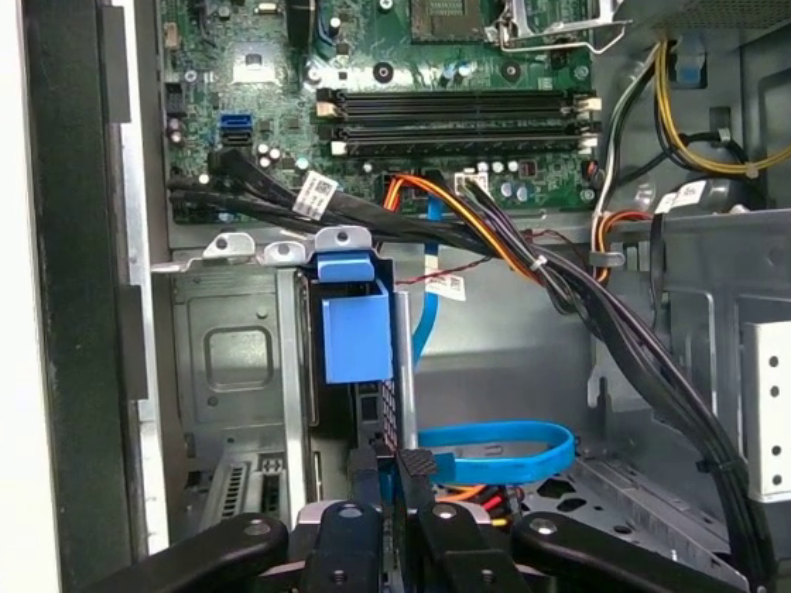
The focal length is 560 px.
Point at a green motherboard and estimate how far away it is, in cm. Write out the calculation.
Pixel: (393, 45)
Edge pixels: (164, 62), (589, 62)
Apparent size = 589 - 164 = 425 px
Actual size ≈ 24.3 cm
Depth = focal length × actual size / apparent size = 560 × 24.3 / 425 = 32.0 cm
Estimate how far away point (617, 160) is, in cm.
33.1
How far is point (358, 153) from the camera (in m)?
0.30
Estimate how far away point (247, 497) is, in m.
0.26
